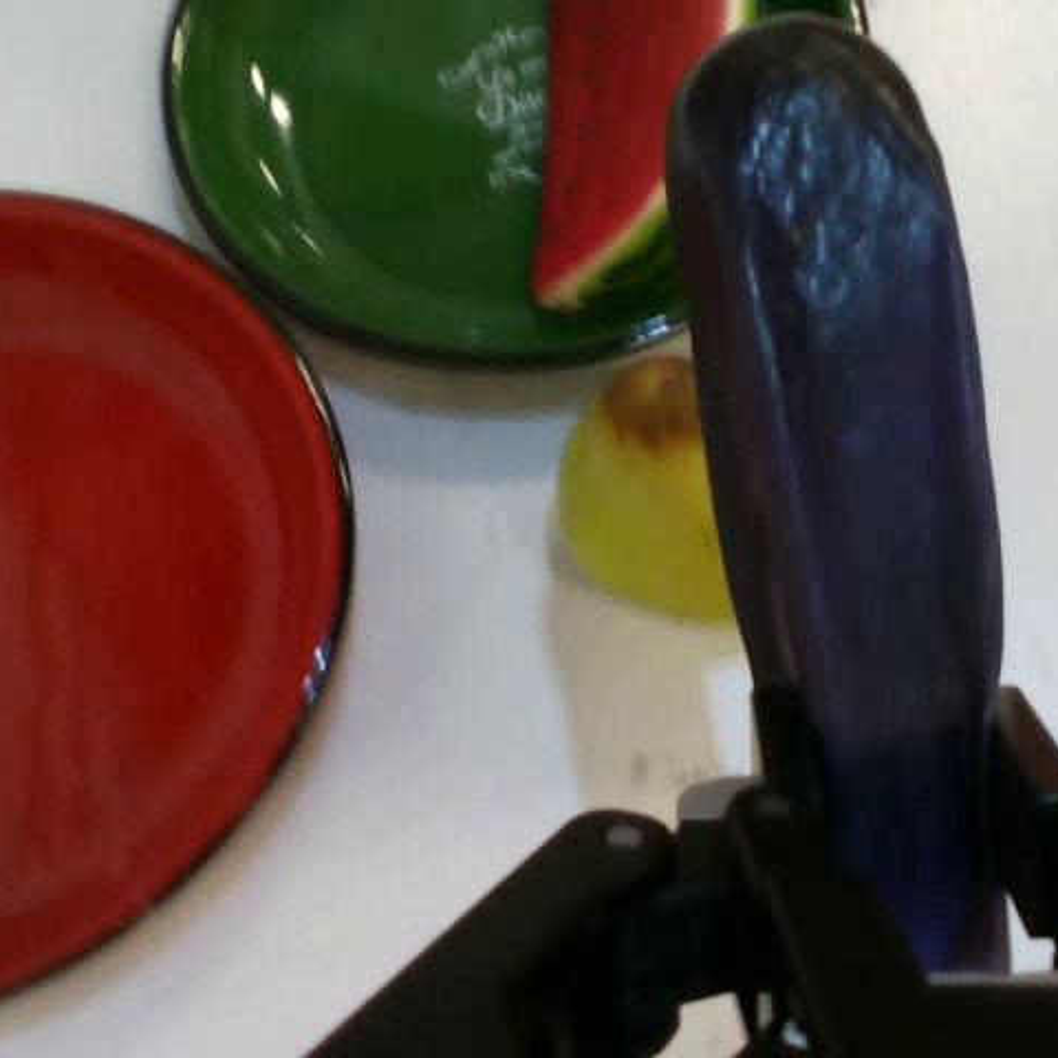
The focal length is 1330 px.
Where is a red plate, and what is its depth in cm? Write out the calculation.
Location: (120, 574)
Opposite edges: (147, 225), (147, 909)
Apparent span = 909 − 225 = 684 px
Actual span ≈ 19.8 cm
Depth = focal length × actual span / apparent span = 1330 × 19.8 / 684 = 38.5 cm
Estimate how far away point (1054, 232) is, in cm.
43.7
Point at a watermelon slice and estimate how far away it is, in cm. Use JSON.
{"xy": [602, 155], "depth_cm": 41.4}
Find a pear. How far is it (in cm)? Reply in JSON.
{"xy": [638, 497], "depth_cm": 33.2}
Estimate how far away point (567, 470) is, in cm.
35.7
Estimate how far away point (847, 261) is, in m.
0.157
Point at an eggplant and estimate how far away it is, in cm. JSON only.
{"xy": [845, 444], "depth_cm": 15.9}
